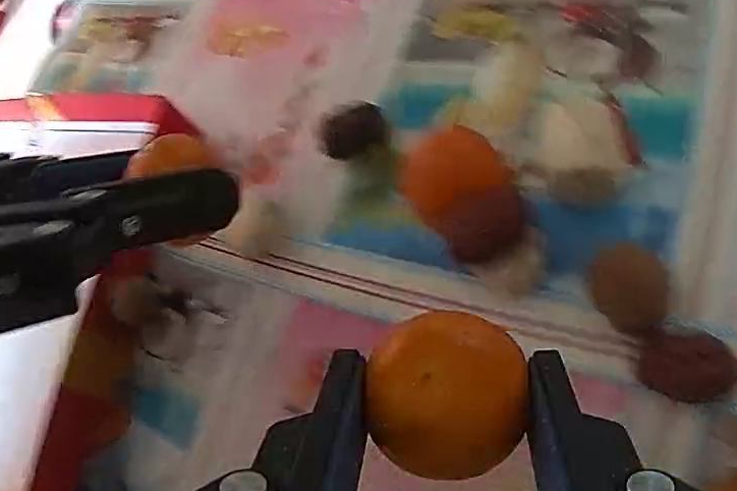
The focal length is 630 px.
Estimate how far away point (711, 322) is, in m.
0.166
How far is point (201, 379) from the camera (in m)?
0.221
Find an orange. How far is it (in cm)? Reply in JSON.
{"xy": [444, 410], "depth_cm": 10.3}
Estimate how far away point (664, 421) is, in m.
0.159
